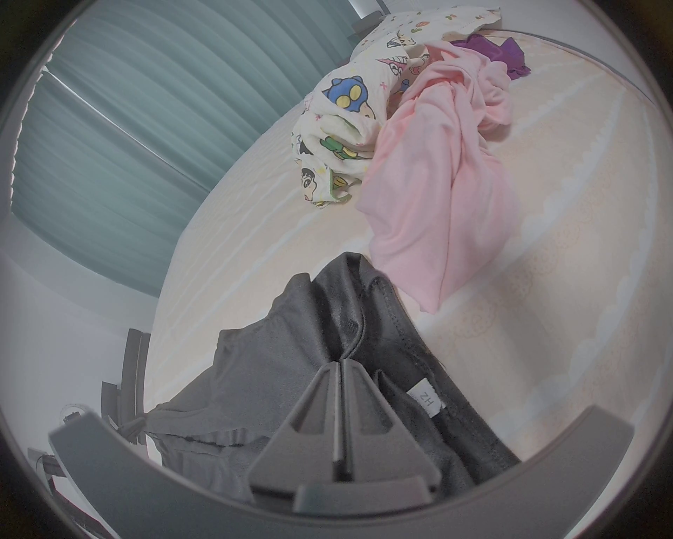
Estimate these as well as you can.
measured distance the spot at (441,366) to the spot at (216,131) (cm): 159
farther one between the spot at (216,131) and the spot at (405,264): spot at (216,131)
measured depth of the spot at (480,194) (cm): 7
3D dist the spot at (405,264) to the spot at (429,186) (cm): 4
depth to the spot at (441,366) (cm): 9
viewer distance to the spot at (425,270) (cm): 9
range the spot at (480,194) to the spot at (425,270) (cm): 5
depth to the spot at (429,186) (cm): 8
